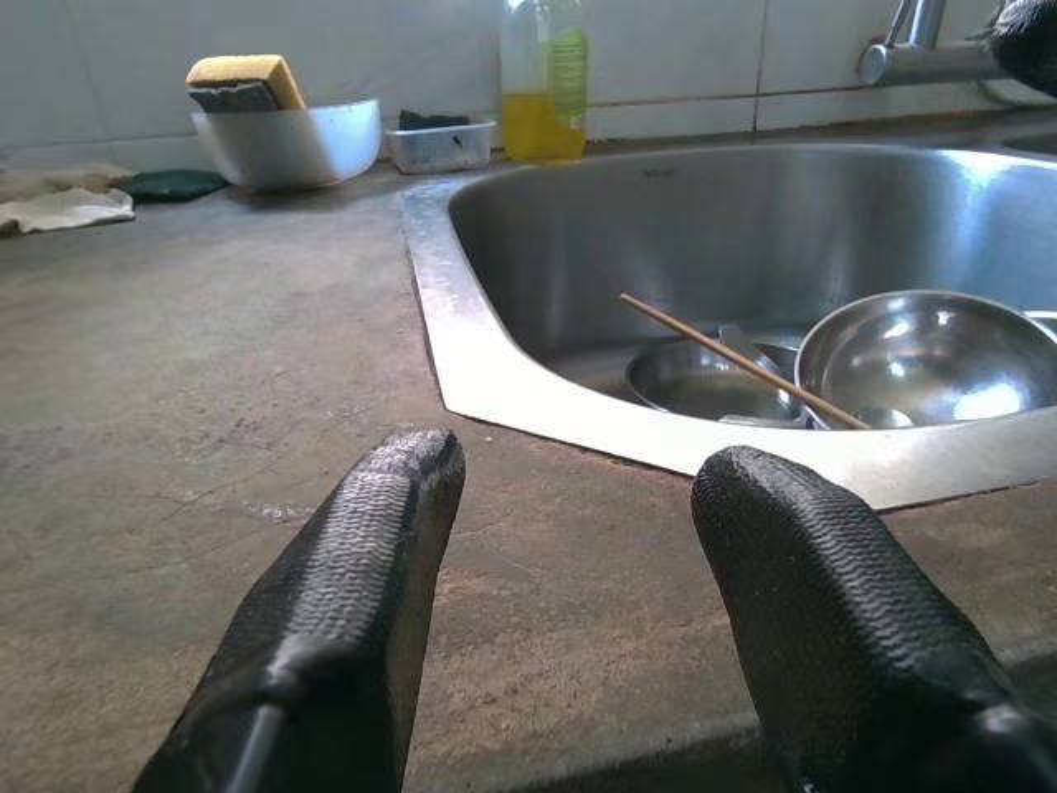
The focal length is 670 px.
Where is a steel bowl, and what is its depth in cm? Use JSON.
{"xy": [927, 356], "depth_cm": 43.3}
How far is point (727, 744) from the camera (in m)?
0.10
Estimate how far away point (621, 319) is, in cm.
61.6
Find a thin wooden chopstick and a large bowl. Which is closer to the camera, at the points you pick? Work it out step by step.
Thin wooden chopstick: pixel (636, 304), depth ~ 60.4 cm
Large bowl: pixel (317, 147), depth ~ 46.8 cm
Depths: 46.8 < 60.4
Closer to the camera: large bowl
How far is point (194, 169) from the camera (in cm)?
56.3
